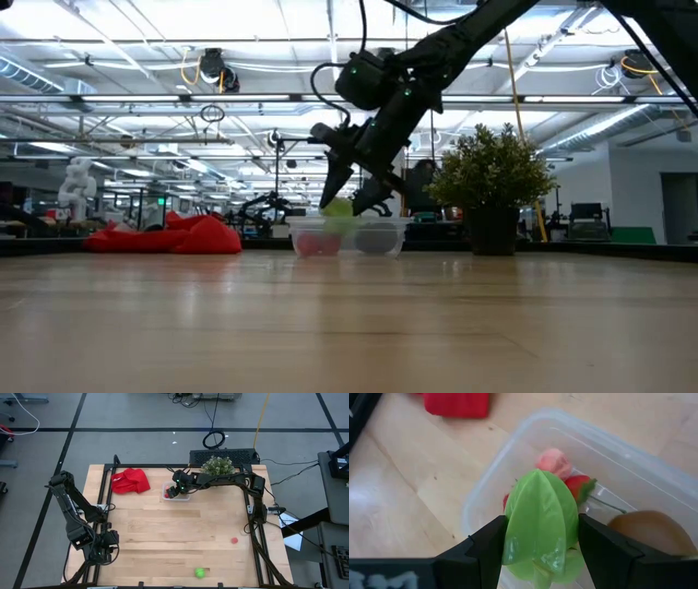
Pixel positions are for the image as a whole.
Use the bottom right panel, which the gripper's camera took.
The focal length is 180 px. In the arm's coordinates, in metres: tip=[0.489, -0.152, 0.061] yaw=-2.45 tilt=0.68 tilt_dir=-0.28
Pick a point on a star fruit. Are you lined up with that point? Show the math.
Star fruit: at (540, 523)
Spot straight below the gripper: (540, 521)
Error right in the image ≈ 0.006 m
Error up in the image ≈ -0.001 m
Image right, in the arm's axes = (cos(yaw), sin(yaw)) = (cos(-2.45), sin(-2.45)) = (-0.770, -0.638)
Image up, in the arm's axes = (-sin(yaw), cos(yaw)) = (0.638, -0.770)
Move = error right × image right + error up × image up = 0.006 × (-0.770, -0.638) + (-0.001) × (0.638, -0.770) = (-0.005, -0.003) m
Target = tip + move = (0.489, -0.152) + (-0.005, -0.003) = (0.484, -0.155) m
Length of the move = √((-0.005)² + (-0.003)²) = 0.006 m
Lined up (within 0.02 m)? 0.006 < 0.02, so yes
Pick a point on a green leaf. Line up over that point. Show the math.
Green leaf: at (585, 491)
Spot straight below the gripper: (540, 521)
Error right in the image ≈ 0.023 m
Error up in the image ≈ 0.026 m
Image right, in the arm's axes = (cos(yaw), sin(yaw)) = (cos(-2.45), sin(-2.45)) = (-0.770, -0.638)
Image up, in the arm's axes = (-sin(yaw), cos(yaw)) = (0.638, -0.770)
Move = error right × image right + error up × image up = 0.023 × (-0.770, -0.638) + 0.026 × (0.638, -0.770) = (-0.001, -0.035) m
Target = tip + move = (0.489, -0.152) + (-0.001, -0.035) = (0.488, -0.187) m
Length of the move = √((-0.001)² + (-0.035)²) = 0.035 m
Lined up before moving (within 0.02 m)? 0.035 ≥ 0.02, so no
